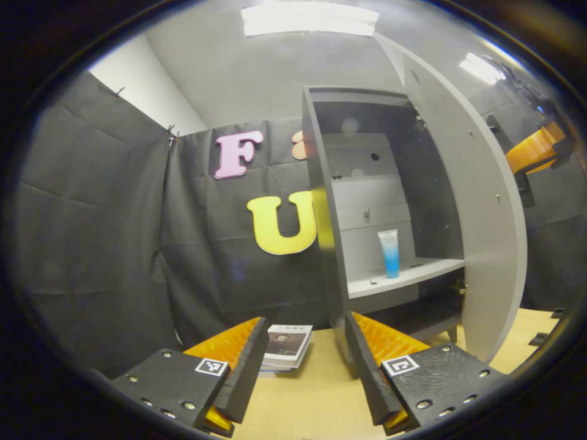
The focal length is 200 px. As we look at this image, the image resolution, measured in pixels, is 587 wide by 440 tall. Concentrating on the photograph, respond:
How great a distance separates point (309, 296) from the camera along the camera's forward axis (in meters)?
0.935

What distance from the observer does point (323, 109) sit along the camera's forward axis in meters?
0.591

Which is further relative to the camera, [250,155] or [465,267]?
[250,155]

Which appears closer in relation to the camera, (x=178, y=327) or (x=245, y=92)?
(x=178, y=327)

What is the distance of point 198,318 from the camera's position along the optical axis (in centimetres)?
90.1

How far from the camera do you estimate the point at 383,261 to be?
2.361ft

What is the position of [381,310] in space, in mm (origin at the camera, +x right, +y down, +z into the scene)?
(342, 408, 639)

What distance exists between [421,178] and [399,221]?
23.8 centimetres

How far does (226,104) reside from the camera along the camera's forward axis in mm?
2361

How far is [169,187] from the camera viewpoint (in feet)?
3.397

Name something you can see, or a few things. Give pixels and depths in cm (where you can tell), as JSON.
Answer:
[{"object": "grey cabinet", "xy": [336, 183]}, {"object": "blue-and-white tube", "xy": [389, 253], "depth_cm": 47.1}, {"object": "book", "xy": [286, 345], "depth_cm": 54.1}, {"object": "wooden table", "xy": [306, 403]}]

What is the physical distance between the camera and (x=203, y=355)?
0.080 meters

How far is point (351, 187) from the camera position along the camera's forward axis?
790 millimetres

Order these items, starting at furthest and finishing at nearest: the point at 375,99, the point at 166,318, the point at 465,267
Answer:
the point at 166,318 → the point at 375,99 → the point at 465,267

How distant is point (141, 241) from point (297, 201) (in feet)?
2.906

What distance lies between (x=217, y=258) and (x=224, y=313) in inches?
14.30

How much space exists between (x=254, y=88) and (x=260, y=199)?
224.6 cm

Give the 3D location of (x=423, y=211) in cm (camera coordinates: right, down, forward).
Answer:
(49.9, -3.9, 63.4)
